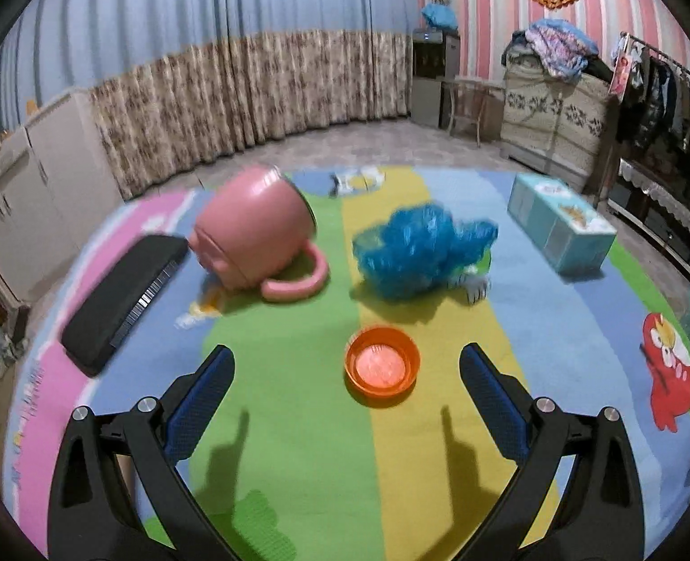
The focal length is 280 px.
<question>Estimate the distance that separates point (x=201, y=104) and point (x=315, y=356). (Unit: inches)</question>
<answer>83.5 in</answer>
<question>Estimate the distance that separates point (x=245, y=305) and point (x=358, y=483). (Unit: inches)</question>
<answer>5.3 in</answer>
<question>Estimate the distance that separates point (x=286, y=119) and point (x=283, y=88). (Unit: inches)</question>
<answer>11.0 in</answer>
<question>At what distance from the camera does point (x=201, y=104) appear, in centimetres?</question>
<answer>149.3 cm</answer>
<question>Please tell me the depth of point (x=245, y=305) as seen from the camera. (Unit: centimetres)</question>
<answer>18.3 cm</answer>
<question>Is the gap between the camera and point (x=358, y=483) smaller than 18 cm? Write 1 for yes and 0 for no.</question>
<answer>1</answer>
